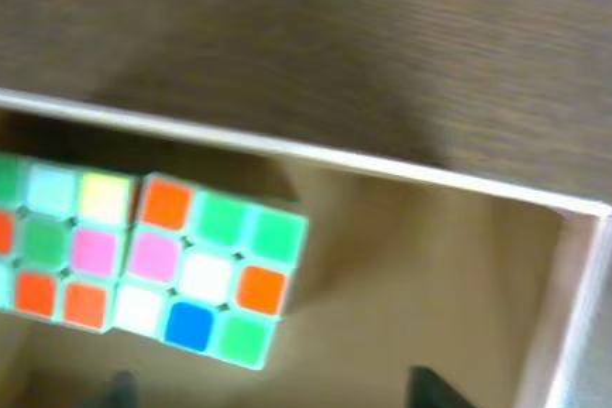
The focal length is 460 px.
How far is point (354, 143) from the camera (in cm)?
20.3
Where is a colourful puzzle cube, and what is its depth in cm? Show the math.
Pixel: (52, 208)
Edge pixels: (32, 317), (59, 164)
Size in the image = sqrt((59 - 32)^2 + (317 - 164)^2) = 155 px
Physical size ≈ 5.6 cm
Distance from the camera = focal length * physical size / size in the image = 460 * 5.6 / 155 = 16.6 cm
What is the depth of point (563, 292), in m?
0.110
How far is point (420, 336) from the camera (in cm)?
21.1
